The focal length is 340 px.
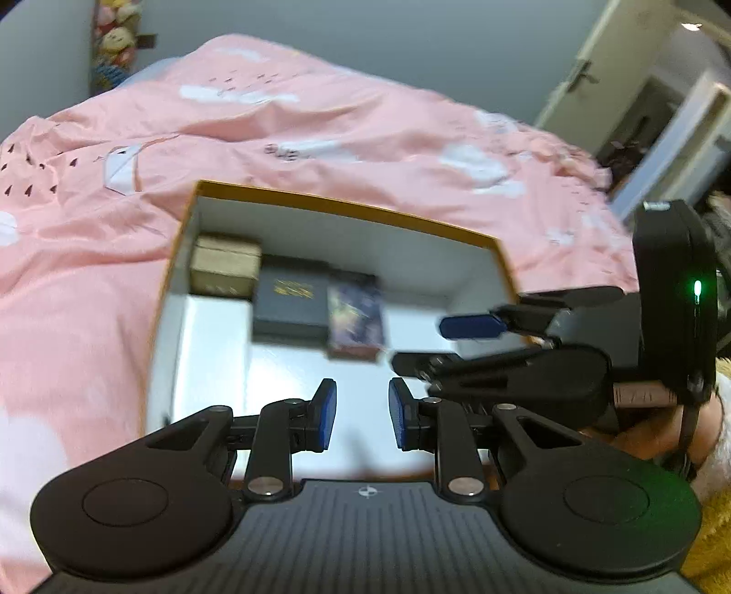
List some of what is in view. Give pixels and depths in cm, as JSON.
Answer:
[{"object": "open box", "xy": [346, 208], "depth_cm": 27.1}]

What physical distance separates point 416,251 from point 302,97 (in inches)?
15.56

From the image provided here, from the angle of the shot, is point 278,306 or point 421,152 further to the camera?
point 421,152

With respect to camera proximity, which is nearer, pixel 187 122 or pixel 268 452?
pixel 268 452

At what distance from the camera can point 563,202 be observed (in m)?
0.807

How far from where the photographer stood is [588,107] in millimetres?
1475

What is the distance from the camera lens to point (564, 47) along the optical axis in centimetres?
126.7

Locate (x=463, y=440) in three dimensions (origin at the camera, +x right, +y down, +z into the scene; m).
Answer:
(0.024, 0.034, 0.079)

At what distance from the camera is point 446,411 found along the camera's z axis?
0.319 feet

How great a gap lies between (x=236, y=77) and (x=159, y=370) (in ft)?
2.306

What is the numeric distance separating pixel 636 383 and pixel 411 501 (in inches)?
4.71

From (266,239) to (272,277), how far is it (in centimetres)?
3.4

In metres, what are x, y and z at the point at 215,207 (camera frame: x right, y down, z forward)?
(-0.122, -0.078, 0.248)

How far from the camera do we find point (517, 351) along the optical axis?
158mm

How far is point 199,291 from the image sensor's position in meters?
0.265

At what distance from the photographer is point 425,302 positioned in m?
0.394

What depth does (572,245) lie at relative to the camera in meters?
0.610

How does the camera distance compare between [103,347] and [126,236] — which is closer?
[103,347]
